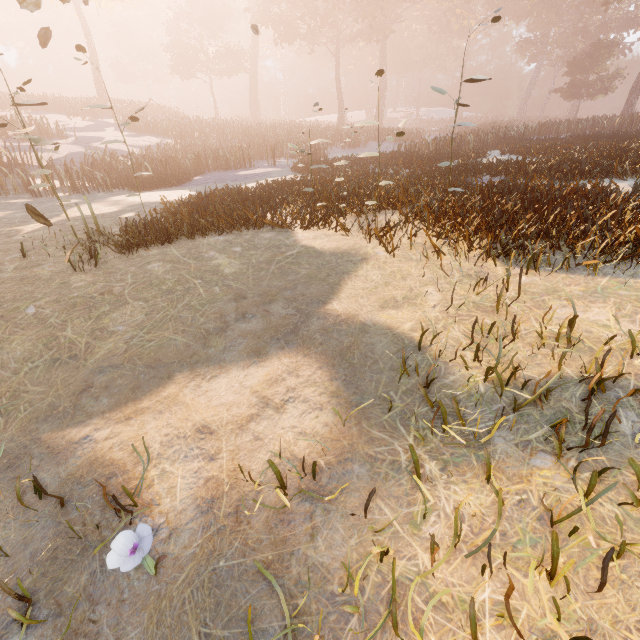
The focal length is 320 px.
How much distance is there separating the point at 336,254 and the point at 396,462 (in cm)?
358

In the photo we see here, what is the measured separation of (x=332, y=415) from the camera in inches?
108

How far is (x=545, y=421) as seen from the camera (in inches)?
93.4

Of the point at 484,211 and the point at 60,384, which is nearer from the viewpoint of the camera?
the point at 60,384

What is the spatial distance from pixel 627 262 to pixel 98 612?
594cm

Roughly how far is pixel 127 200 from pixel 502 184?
37.0 feet

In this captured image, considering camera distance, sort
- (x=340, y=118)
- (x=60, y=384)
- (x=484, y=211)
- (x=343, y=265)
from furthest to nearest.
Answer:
(x=340, y=118)
(x=484, y=211)
(x=343, y=265)
(x=60, y=384)

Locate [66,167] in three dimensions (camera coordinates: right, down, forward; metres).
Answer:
(-10.88, -6.55, 13.73)

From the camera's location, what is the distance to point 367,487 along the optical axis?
2.22m

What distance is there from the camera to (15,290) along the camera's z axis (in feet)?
15.6

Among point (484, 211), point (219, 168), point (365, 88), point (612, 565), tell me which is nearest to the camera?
point (612, 565)

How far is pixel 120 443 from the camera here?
2.67 metres

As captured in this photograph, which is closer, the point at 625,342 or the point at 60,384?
the point at 625,342

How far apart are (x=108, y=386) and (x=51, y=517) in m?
1.23

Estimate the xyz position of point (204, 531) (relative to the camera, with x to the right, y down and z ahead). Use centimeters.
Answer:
(-77, 141, 213)

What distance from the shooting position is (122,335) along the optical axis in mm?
3814

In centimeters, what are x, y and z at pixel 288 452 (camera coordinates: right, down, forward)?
(-25, 105, 253)

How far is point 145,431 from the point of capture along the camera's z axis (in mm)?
2785

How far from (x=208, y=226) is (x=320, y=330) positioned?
3.91 meters

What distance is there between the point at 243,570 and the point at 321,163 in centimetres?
1541

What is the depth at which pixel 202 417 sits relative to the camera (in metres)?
2.85

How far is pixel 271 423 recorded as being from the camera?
9.10ft

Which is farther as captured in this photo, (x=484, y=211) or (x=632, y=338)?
(x=484, y=211)
